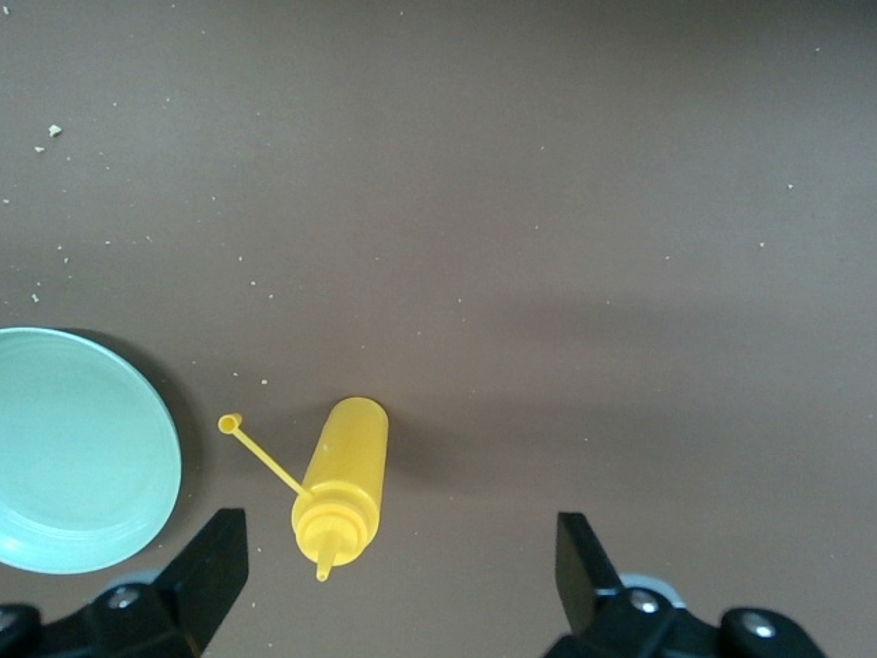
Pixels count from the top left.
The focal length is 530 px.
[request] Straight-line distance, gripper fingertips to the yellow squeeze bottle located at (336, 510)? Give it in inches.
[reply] 5.0
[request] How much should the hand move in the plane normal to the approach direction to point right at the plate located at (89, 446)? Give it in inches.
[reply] left 10.4 and down 2.3
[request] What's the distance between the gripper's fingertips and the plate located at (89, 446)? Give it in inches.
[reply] 14.4
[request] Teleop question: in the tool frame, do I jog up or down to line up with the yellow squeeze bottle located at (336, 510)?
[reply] down
